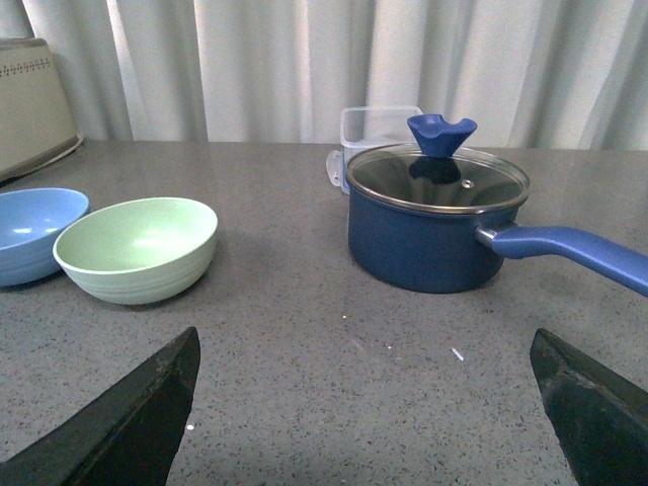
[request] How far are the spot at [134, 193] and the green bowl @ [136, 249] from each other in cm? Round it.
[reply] 19 centimetres
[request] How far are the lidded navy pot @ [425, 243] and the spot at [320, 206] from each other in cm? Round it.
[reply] 22 centimetres
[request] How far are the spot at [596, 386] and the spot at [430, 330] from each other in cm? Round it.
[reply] 25 centimetres
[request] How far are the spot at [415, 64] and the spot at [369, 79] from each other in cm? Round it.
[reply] 8 centimetres
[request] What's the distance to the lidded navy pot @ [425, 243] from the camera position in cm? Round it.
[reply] 34 centimetres
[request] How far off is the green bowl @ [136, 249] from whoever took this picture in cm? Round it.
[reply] 41 centimetres
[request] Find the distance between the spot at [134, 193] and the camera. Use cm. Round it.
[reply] 57 centimetres
